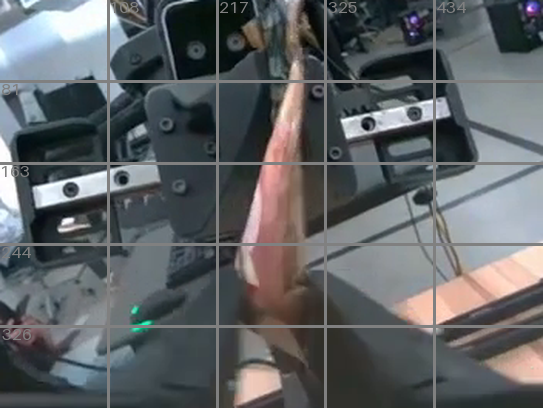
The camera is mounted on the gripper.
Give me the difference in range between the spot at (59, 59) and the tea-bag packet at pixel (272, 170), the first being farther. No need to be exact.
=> 4.9 meters
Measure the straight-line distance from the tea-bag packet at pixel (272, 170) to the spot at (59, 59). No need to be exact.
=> 5.6 meters
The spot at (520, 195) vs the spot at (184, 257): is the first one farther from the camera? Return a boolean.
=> True
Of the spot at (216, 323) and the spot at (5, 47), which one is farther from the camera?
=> The spot at (5, 47)
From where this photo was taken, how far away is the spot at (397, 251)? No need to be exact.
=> 2.5 meters
